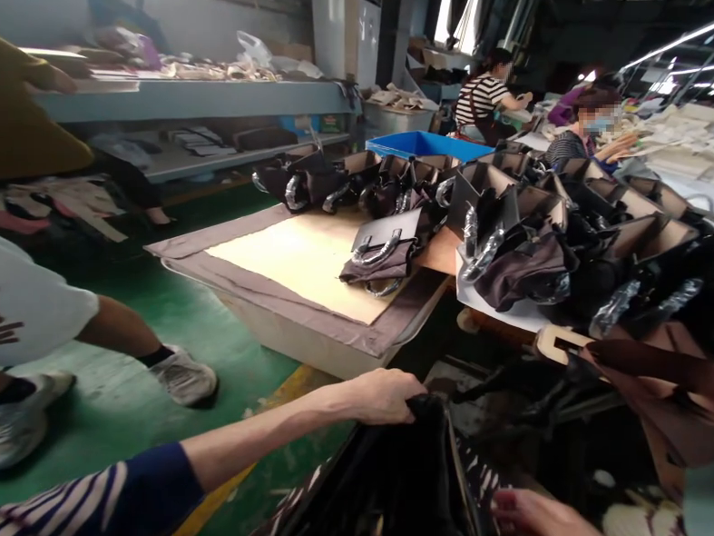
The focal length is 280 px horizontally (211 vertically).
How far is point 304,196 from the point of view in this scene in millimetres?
835

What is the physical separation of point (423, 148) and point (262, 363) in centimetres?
157.7

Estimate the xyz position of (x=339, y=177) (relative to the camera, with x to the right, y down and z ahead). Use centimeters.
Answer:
(-4.2, -33.0, 79.3)

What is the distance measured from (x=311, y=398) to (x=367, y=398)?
0.050 meters

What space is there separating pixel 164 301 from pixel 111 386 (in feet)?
1.690

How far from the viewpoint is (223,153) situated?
2.103 m

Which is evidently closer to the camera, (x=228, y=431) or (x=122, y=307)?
(x=228, y=431)

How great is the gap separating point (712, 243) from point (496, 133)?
2224mm

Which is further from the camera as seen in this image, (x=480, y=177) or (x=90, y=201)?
(x=90, y=201)

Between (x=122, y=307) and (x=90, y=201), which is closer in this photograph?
(x=122, y=307)

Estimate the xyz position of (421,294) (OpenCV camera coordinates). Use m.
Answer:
(0.140, 0.076, 0.595)

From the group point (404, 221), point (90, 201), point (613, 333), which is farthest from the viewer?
point (90, 201)

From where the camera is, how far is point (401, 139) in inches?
56.41

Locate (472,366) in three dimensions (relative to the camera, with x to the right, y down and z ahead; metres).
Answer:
(0.438, 0.494, 1.013)

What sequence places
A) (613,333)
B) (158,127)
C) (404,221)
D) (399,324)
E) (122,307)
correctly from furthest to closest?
(158,127) > (122,307) > (404,221) > (399,324) > (613,333)

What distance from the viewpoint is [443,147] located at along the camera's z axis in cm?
152.4

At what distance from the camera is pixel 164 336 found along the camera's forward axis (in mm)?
1279

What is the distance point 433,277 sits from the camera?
0.629 m

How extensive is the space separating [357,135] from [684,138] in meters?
2.616

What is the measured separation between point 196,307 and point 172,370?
46.4 cm

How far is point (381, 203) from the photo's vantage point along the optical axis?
791 mm

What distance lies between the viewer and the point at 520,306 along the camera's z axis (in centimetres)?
44.7

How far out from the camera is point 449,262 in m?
0.534
